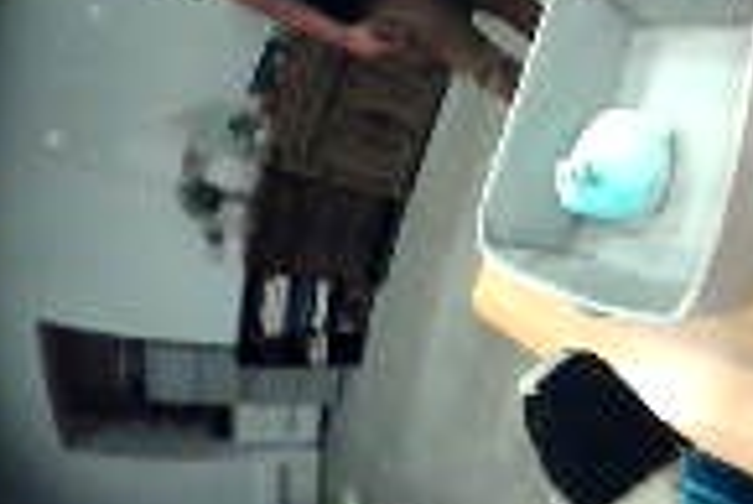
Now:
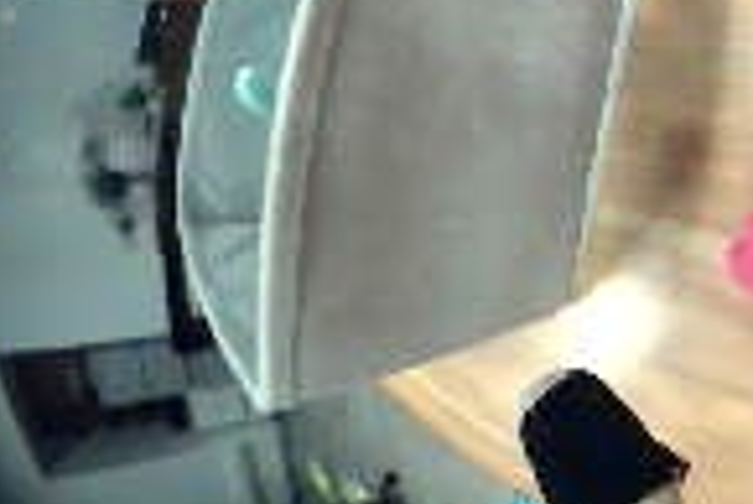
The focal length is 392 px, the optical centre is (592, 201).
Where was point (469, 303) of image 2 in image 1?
[732, 287]
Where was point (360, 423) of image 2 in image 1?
[412, 462]
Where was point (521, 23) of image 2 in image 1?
out of view
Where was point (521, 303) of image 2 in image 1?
[739, 296]
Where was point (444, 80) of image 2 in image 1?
[748, 187]
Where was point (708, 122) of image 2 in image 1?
out of view
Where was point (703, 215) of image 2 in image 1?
out of view
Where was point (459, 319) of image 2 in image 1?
[728, 294]
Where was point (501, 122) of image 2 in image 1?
out of view
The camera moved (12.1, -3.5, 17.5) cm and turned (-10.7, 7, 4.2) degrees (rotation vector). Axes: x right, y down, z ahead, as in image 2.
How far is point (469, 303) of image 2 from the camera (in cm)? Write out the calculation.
In image 1: (732, 287)
Lens distortion: small
With the camera's turn undone = (732, 287) rotated by (10.7, -7, -4.2) degrees = (681, 203)
Parallax in x = 681 - 469 = 212 px
Pixels from centre = 681 - 592 = 89 px
Depth = (focal length · move right - pixels from centre · move ahead) / parallax = (392 · 12.1 - 89 · 17.5) / 212 = (4743.2 - 1557.5) / 212 = 3185.7 / 212 = 15.0 cm
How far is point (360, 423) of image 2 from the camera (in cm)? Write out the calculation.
In image 1: (412, 462)
Lens distortion: too large to triangulate
Depth by eye ≈ 171.1 cm
